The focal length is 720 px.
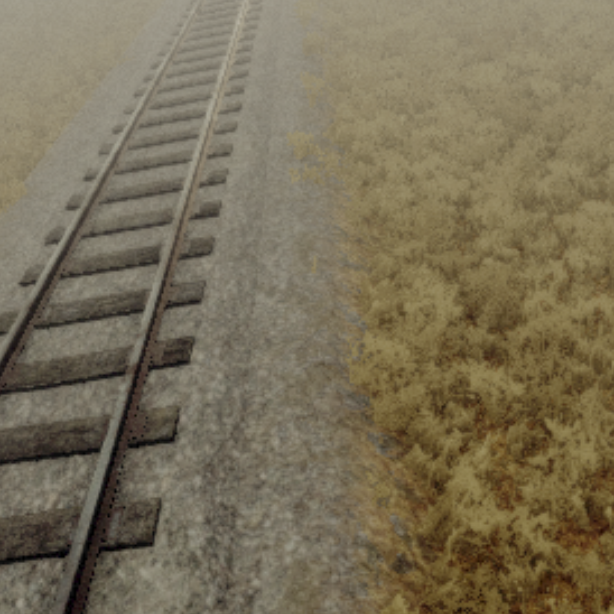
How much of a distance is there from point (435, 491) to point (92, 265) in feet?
17.5

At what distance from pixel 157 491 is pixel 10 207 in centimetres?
793

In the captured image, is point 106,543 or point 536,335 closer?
point 106,543

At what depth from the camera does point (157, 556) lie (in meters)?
5.26

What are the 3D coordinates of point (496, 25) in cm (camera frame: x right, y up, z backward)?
(435, 647, -1641)

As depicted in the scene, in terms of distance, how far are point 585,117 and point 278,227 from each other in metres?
5.13

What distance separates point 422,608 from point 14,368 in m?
4.81

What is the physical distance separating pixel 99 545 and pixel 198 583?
0.84 m

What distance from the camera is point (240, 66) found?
15967 millimetres

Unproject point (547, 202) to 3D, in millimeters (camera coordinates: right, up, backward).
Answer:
(3219, 1399, -9558)

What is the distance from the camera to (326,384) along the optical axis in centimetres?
677

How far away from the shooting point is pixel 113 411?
674 centimetres

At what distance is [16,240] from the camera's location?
10718 mm

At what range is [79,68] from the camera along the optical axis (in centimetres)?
2015

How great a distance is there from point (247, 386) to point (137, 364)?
108 centimetres

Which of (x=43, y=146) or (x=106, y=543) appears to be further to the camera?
(x=43, y=146)

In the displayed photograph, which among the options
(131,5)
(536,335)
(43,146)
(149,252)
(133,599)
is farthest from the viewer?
(131,5)

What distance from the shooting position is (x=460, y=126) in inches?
471

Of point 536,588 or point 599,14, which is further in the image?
point 599,14

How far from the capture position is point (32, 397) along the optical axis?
714cm

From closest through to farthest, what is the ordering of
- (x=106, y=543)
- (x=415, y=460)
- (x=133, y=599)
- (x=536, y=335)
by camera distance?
(x=133, y=599) → (x=106, y=543) → (x=415, y=460) → (x=536, y=335)

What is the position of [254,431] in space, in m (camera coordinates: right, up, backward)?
(-0.47, -1.10, -6.39)

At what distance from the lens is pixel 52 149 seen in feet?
46.4
